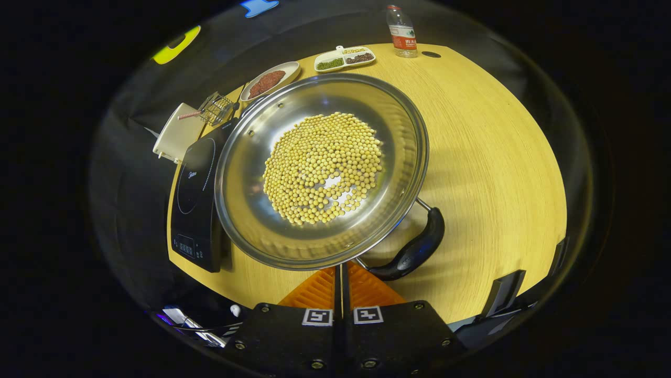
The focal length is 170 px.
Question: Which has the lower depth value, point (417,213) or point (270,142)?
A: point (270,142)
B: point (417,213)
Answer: B

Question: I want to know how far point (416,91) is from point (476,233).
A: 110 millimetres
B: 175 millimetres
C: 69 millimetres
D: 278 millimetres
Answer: D

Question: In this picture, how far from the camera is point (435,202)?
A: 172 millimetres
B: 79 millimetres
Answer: A

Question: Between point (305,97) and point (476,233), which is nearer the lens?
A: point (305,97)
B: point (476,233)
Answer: B

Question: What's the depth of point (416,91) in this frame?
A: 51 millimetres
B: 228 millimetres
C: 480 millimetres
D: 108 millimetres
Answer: B

